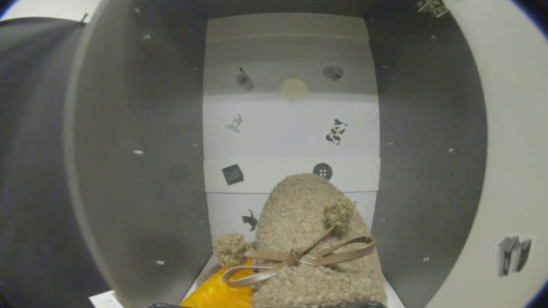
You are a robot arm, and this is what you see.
(1) Guess how far the surface at 274,30 is from the lens.
A. 0.617 m
B. 0.934 m
C. 0.407 m
Solution: C
(2) Estimate the distance between the camera and the surface at 399,194.
A. 0.321 m
B. 0.525 m
Solution: A
(3) Is the surface at 112,205 less than 0.35 m away from where the picture was taken?
A. Yes
B. No
Solution: A
(4) Depth to the surface at 416,240, please.
A. 0.124 m
B. 0.062 m
C. 0.247 m
Solution: C
(5) What distance separates the surface at 315,81 from the camera?
A. 0.410 m
B. 0.228 m
Solution: A
